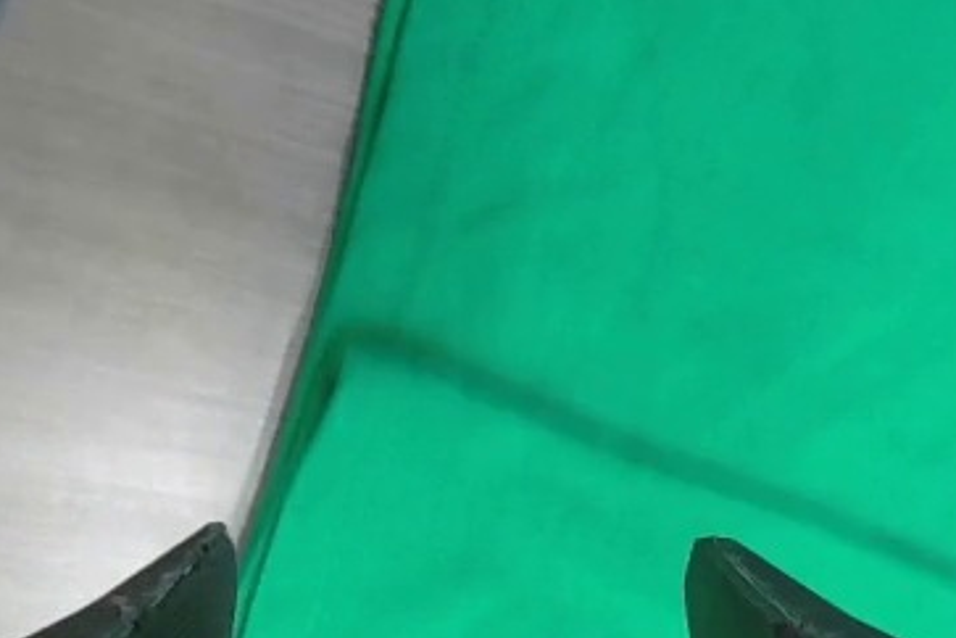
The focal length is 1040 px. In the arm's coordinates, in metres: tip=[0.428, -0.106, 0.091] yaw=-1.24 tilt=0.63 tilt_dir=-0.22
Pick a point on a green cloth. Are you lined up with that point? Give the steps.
Green cloth: pixel (833, 180)
Where the gripper would land if it went straight down: (344, 394)
Gap right in the picture ≈ 0.115 m
Gap up in the picture ≈ 0.039 m
Picture right, in the arm's axes = (cos(yaw), sin(yaw)) = (cos(-1.24), sin(-1.24)) = (0.325, -0.946)
Picture up, in the arm's axes = (-sin(yaw), cos(yaw)) = (0.946, 0.325)
Move = gap right · picture right + gap up · picture up = 0.115 · (0.325, -0.946) + 0.039 · (0.946, 0.325) = (0.074, -0.096) m
Goal = tip + move = (0.428, -0.106) + (0.074, -0.096) = (0.502, -0.202) m
Distance to move = √(0.074² + (-0.096)²) = 0.121 m
Lined up (within 0.02 m)? 0.121 ≥ 0.02, so no
